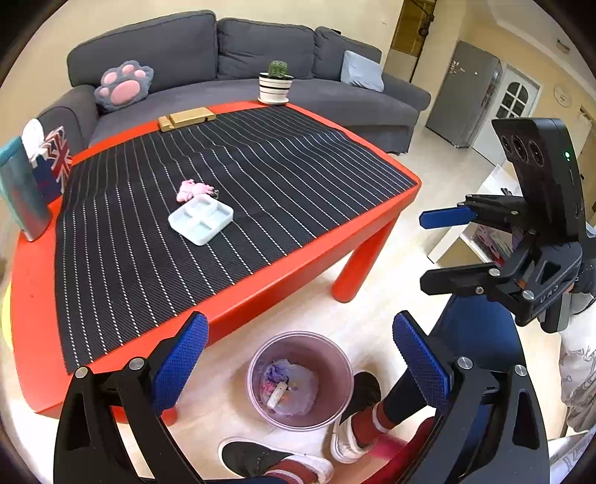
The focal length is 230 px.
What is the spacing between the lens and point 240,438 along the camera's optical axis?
0.42 m

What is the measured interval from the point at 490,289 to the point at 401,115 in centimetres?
162.7

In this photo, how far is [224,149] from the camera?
325 mm

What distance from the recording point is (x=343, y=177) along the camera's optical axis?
1.143 feet

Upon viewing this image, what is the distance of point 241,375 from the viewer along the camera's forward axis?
21.51 inches

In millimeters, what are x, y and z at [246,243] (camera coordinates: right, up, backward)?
(-55, 9, -230)

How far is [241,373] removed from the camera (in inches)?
21.67

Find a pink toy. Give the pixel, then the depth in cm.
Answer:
[194, 190], 25.2 cm

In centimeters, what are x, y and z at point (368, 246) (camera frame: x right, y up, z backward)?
(17.2, 1.4, -55.8)

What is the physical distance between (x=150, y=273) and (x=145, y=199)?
12.1 centimetres

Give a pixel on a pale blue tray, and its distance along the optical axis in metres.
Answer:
[201, 220], 0.223 metres

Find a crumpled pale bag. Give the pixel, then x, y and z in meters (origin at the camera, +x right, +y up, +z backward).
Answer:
[292,388], at (-0.022, -0.354, -0.522)

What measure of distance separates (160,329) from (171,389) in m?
0.12

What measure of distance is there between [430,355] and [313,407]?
0.53 meters

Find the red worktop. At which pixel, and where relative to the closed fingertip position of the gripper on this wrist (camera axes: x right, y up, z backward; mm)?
(257,294), offset (-38, -3, -68)

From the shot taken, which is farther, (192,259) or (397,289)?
(397,289)

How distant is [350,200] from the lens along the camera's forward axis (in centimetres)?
30.8

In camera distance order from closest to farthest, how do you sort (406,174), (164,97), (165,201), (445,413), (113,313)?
(445,413) < (113,313) < (165,201) < (406,174) < (164,97)

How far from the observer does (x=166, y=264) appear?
196 mm

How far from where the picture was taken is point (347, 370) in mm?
417

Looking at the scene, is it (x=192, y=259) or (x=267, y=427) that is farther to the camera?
(x=267, y=427)
